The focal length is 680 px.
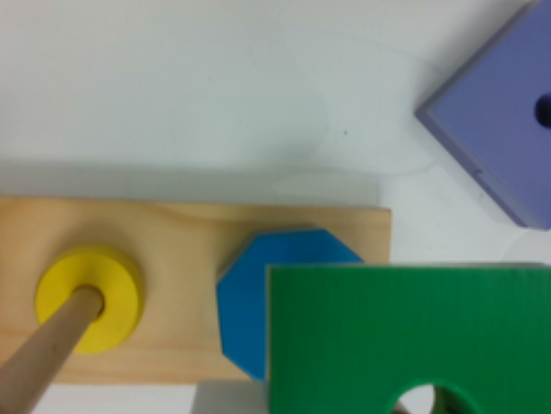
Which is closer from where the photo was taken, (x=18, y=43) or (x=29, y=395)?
(x=29, y=395)

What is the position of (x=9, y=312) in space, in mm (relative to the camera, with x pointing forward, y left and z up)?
(311, 122, -49)

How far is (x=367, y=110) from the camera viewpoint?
1.123 feet

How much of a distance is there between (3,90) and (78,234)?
80mm

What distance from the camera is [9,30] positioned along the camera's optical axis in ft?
1.06

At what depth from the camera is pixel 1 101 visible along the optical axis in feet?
1.07

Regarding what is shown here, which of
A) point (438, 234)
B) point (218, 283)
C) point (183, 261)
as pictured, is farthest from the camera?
point (438, 234)

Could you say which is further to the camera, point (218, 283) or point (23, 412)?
point (218, 283)

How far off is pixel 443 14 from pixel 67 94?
0.19m

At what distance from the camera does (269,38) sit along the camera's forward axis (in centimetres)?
33.6

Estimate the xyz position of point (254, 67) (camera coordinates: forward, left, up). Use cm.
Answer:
(33.6, 1.0, 6.8)

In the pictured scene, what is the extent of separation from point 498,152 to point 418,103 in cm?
4.7

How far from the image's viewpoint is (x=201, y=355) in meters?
0.32

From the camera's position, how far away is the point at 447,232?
350mm

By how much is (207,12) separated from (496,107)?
144 mm

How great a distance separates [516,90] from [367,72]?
2.73 inches

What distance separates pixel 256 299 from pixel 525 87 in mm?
158

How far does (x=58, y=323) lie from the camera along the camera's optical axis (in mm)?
229

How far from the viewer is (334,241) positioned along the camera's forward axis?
29.4 cm

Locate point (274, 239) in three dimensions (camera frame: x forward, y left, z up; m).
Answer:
(0.291, 0.000, -0.014)

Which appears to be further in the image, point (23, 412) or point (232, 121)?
point (232, 121)

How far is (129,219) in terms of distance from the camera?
12.38 inches

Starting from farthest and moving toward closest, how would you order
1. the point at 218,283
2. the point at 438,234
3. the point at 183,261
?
the point at 438,234
the point at 183,261
the point at 218,283
